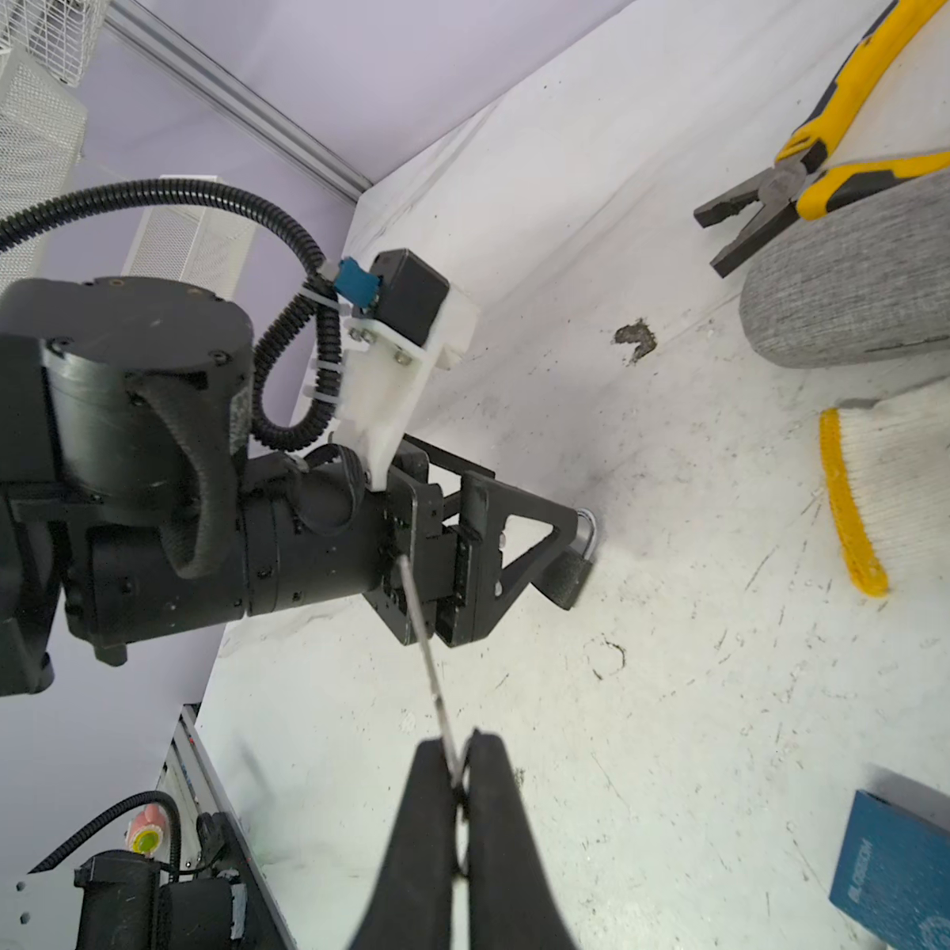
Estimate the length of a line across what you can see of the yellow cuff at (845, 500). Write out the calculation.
True size: about 6.8 cm
Edges: (820, 416), (874, 596)
Size in the image = sqrt((874 - 820)^2 + (596 - 416)^2) = 188 px
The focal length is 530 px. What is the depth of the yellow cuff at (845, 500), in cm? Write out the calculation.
Depth = focal length * true size / size in the image = 530 * 6.8 / 188 = 19.2 cm
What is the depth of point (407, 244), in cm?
59.7
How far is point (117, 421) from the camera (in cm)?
14.1
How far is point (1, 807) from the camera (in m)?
0.608
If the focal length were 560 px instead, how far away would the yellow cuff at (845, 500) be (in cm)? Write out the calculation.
Depth = focal length * true size / size in the image = 560 * 6.8 / 188 = 20.3 cm
